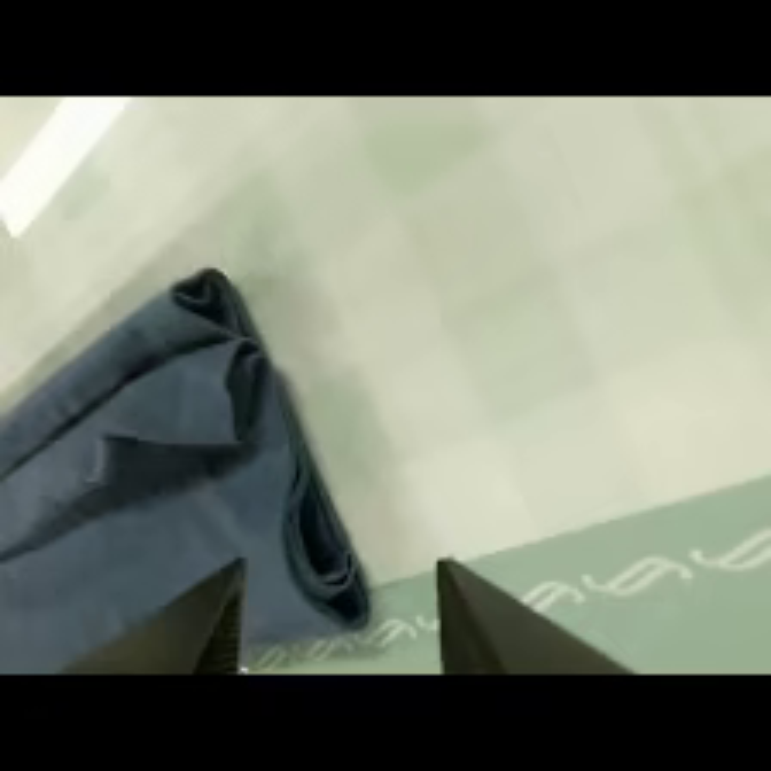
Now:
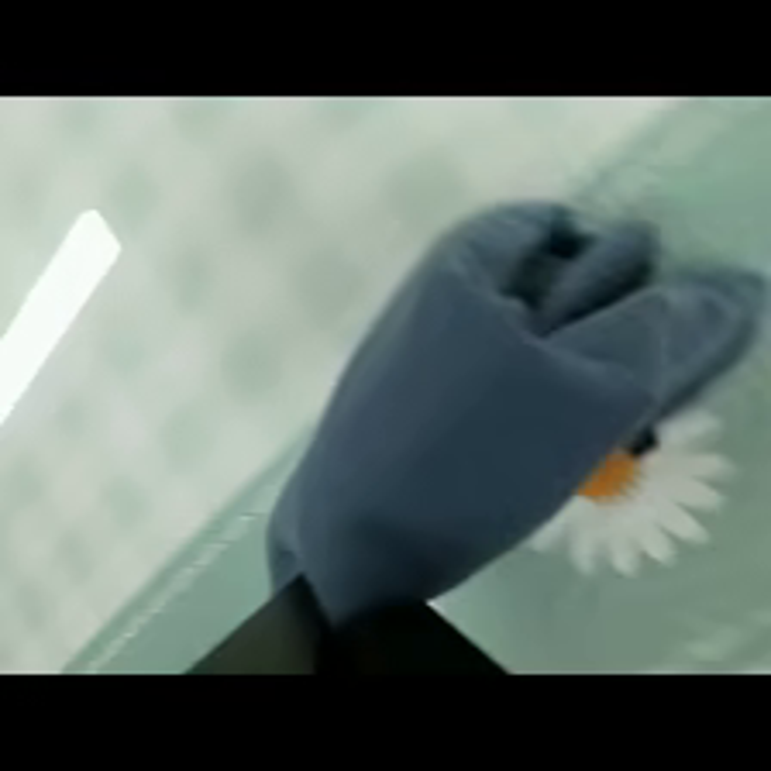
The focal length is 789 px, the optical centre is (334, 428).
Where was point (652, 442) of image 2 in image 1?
out of view
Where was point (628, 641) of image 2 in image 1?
out of view
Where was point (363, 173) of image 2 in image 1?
[454, 317]
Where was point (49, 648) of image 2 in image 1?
out of view
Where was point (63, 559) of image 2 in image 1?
out of view
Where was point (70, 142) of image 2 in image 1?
out of view
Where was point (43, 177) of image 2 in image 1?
out of view
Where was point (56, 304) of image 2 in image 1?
out of view
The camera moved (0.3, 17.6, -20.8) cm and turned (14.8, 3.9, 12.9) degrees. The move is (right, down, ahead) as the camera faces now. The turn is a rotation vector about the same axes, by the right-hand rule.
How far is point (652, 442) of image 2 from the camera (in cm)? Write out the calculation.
In image 1: out of view, so can't triangulate
Depth by eye ≈ 41.8 cm
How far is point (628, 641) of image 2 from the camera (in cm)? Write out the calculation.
In image 1: out of view, so can't triangulate
Depth by eye ≈ 44.6 cm
